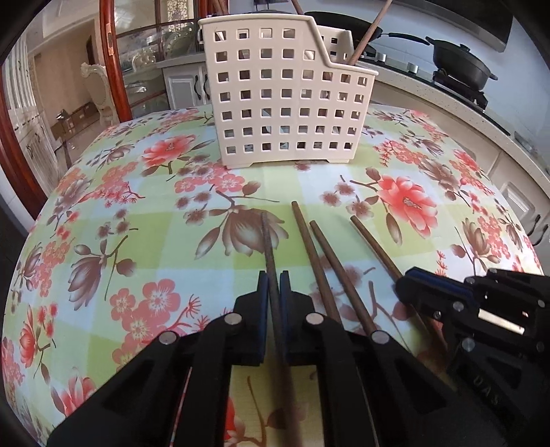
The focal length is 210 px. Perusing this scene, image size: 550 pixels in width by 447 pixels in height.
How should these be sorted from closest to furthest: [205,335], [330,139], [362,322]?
[205,335] < [362,322] < [330,139]

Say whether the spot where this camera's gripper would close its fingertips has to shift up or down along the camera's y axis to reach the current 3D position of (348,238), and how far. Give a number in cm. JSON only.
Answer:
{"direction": "up", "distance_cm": 2.6}

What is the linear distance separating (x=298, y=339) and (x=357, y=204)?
140 millimetres

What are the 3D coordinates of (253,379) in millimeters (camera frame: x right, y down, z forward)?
(-12, 85, 94)

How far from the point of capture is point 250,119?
6.58 inches

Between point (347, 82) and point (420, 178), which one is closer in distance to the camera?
point (347, 82)

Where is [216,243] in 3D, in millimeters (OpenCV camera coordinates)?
(-42, 13, 151)

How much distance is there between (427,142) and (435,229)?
234mm

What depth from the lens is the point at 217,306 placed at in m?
0.122

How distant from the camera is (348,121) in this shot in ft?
0.580

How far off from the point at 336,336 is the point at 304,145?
17.6 cm

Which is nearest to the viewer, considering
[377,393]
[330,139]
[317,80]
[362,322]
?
[377,393]

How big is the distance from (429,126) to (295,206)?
1.488 feet

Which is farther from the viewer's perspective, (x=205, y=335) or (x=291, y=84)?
(x=291, y=84)

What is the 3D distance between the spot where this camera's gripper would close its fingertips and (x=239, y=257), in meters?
0.031

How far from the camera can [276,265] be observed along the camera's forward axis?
14.1 cm

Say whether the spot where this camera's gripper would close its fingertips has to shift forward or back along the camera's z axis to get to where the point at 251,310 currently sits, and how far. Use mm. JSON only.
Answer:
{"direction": "back", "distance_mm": 42}

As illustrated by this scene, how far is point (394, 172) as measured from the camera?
216 millimetres

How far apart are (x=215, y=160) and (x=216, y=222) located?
0.092 m

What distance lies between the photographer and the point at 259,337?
0.240 ft

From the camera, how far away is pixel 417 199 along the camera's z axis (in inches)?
7.40

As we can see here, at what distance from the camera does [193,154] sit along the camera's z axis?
23.0cm

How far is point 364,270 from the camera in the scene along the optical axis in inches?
5.43

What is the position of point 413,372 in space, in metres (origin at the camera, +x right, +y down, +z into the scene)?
(0.047, 0.049, 0.046)

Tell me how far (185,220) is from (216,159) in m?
0.090

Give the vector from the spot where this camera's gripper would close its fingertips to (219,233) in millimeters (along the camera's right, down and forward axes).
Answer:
(-41, -29, 27)
